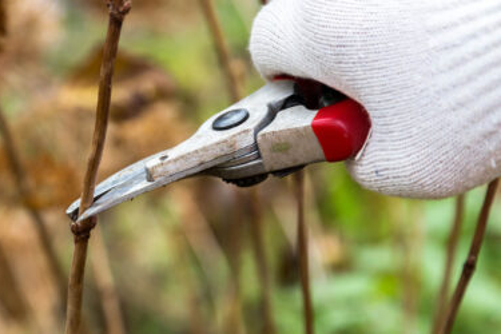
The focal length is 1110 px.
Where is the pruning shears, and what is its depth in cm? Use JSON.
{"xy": [246, 144], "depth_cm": 40.1}
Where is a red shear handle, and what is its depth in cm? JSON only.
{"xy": [341, 130], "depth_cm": 39.7}
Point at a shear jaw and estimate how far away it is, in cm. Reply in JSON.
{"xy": [193, 152], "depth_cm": 39.6}
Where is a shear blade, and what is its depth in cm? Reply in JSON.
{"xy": [138, 185], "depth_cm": 39.3}
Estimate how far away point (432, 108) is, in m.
0.388
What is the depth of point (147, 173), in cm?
39.2
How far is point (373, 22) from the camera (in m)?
0.391
